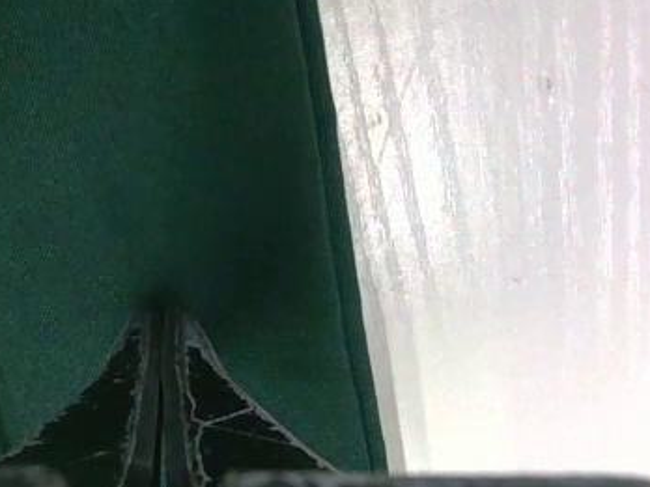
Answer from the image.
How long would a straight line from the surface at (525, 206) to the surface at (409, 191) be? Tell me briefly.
That's roughly 2.1 centimeters.
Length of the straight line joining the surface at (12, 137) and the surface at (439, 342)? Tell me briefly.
The distance is about 8.9 centimeters.
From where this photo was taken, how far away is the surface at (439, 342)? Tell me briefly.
Estimated at 16.2 centimeters.
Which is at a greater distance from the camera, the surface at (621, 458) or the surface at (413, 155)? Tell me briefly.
The surface at (621, 458) is further.
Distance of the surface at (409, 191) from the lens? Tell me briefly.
Roughly 14.9 centimeters.
